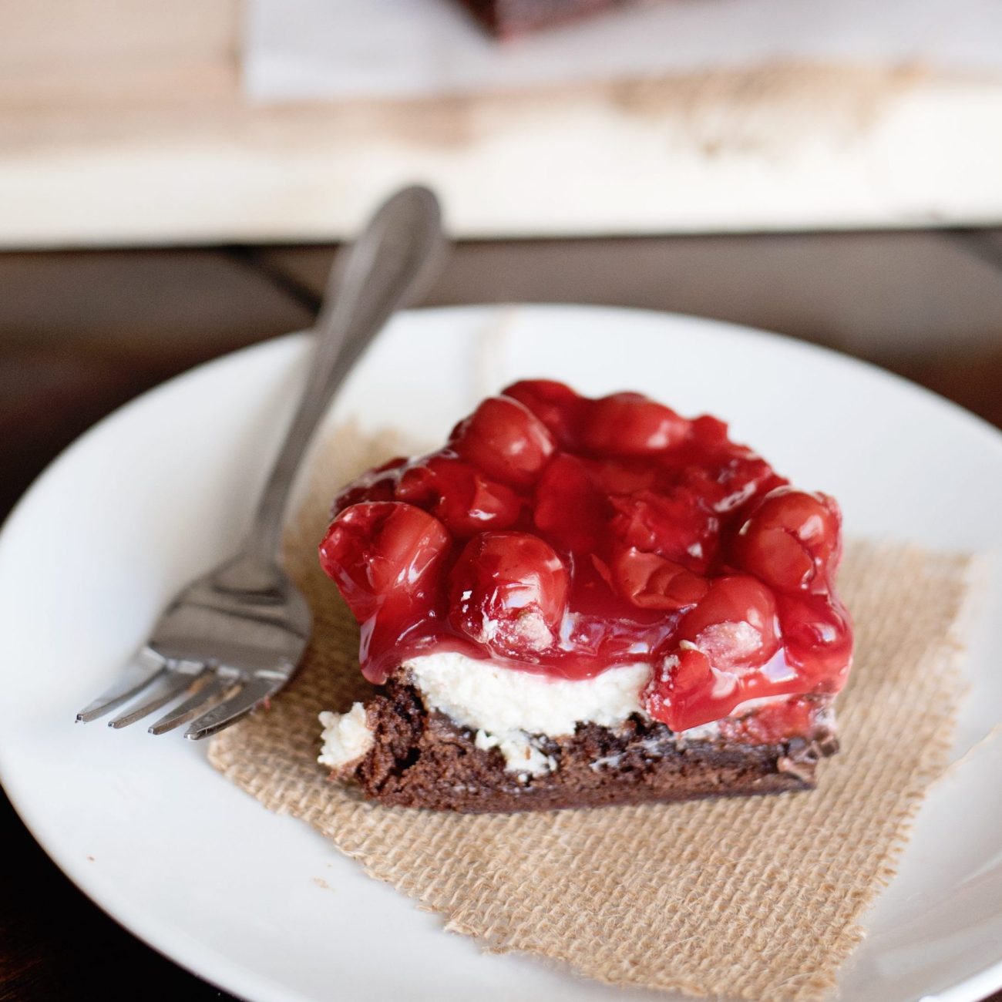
How far does the glossy cherry glaze lie from the point of view of this shot? In millimeters, please.
283 mm
Range to the fork handle? In millimeters, please.
371 mm
700 mm — is the red cherry at [458, 495] closer than that to the camera?
yes
Estimate the distance between the camera and the chocolate crust edge. In millimeters, please.
289 mm
What is the depth value of pixel [779, 697]? In millimeters, please.
287 mm
Tell me the distance from the viewpoint to the cheesecake filling. In millimeters, please.
285 mm
How far into the scene is pixel [402, 19], counting from the camera? In millimeters, please.
458 mm
How far is the red cherry at [458, 495] away from the glossy cherry glaze at [600, 556]? In millimeters, please.
25 mm
